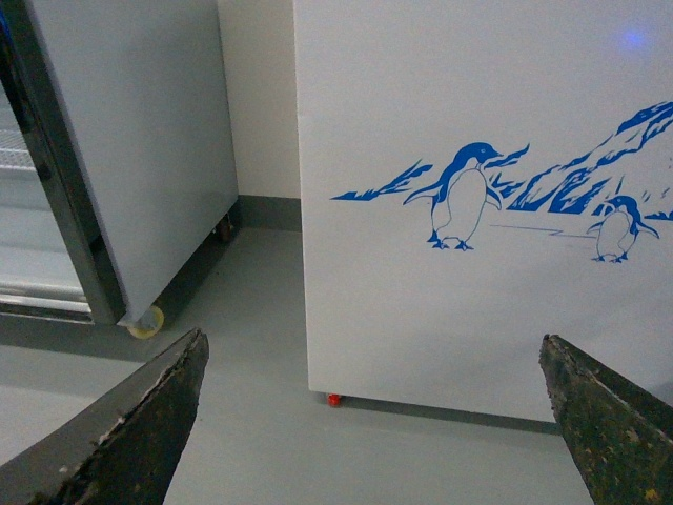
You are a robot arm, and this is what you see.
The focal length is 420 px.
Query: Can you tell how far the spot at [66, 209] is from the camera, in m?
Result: 0.589 m.
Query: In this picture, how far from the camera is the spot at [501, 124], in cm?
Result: 41.0 cm.
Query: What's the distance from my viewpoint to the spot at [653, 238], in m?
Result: 0.434 m.
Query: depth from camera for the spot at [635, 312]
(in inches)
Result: 18.8 in.
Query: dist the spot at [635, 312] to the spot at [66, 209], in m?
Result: 0.745 m.
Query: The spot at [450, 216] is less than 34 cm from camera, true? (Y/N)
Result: N.
